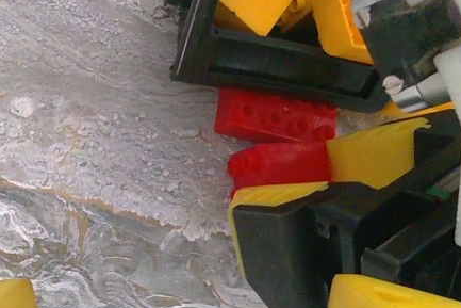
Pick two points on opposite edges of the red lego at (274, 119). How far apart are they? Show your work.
True size ≈ 6.4 cm
Edge pixels: (218, 111), (334, 129)
Size in the image = √((334 − 218)² + (129 − 111)²) = 117 px
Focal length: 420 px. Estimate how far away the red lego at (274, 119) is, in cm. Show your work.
Depth = focal length × true size / size in the image = 420 × 6.4 / 117 = 23.0 cm
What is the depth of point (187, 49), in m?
0.180
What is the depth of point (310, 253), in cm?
13.7
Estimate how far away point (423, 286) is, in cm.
10.6
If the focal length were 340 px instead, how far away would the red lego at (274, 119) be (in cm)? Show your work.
Depth = focal length × true size / size in the image = 340 × 6.4 / 117 = 18.6 cm
